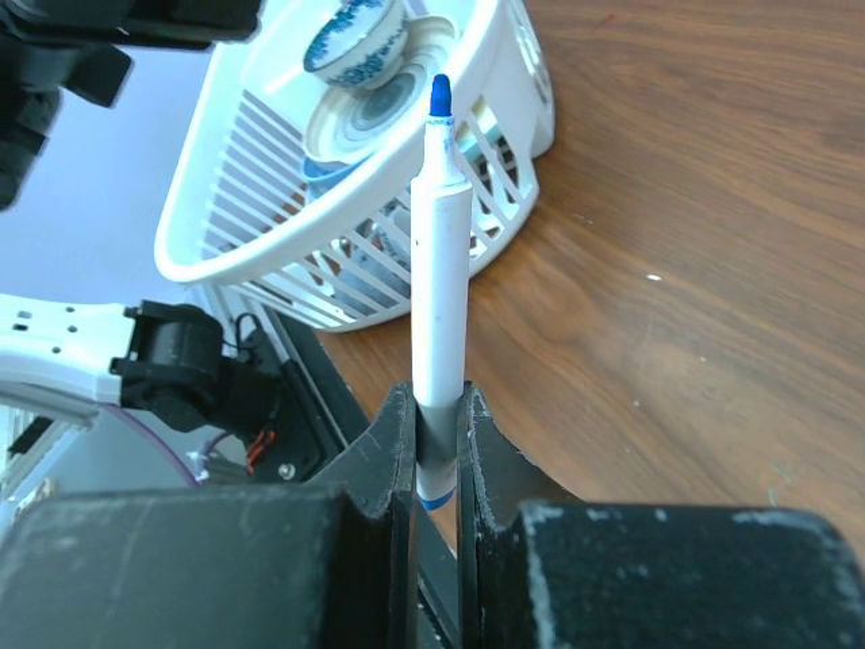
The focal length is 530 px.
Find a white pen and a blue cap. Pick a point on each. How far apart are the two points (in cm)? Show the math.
White pen: at (442, 192), depth: about 10.3 cm
Blue cap: at (439, 98), depth: about 9.6 cm
Difference across the image: about 1.6 cm
Depth difference = 10.3 - 9.6 = 0.7 cm
Straight-line distance = sqrt(difference across the image^2 + depth difference^2) = sqrt(1.6^2 + 0.7^2) = 1.7 cm
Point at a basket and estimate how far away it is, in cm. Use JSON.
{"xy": [326, 210], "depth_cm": 31.6}
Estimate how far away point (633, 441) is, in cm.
32.2
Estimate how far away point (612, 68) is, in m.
0.460
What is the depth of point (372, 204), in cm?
32.7
